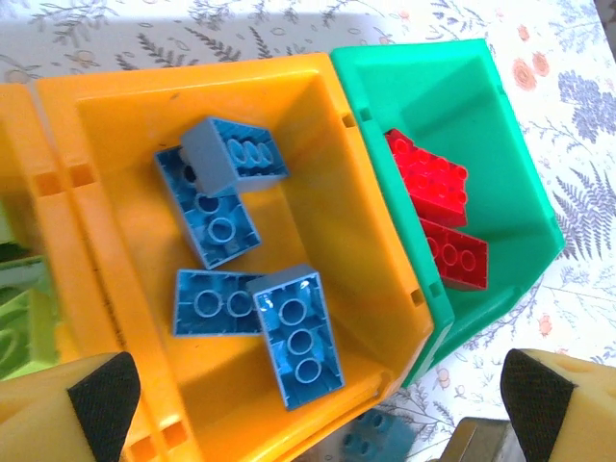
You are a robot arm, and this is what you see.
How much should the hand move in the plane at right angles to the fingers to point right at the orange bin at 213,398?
left 5.4 centimetres / down 9.3 centimetres

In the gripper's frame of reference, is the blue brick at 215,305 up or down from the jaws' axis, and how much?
down 4.2 centimetres

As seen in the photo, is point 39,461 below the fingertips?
yes

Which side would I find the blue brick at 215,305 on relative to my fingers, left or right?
left

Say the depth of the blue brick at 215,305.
roughly 18.6 centimetres

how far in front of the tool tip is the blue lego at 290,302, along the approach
roughly 7.3 centimetres

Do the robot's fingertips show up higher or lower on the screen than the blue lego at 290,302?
lower

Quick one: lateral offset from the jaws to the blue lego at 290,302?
left 1.2 centimetres

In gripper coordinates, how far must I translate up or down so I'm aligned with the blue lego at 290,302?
down 3.4 centimetres

